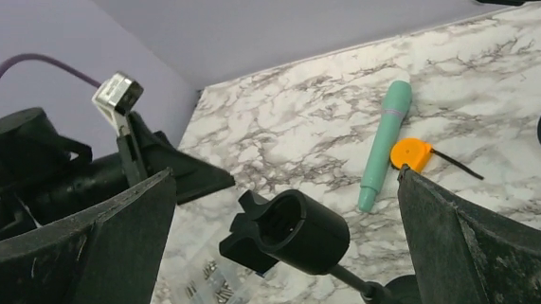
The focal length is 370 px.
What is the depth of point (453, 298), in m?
0.098
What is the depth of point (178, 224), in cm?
80.4
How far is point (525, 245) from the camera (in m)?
0.073
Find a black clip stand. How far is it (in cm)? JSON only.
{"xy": [305, 242], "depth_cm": 21.8}
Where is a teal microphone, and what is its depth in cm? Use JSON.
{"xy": [398, 98], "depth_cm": 62.6}
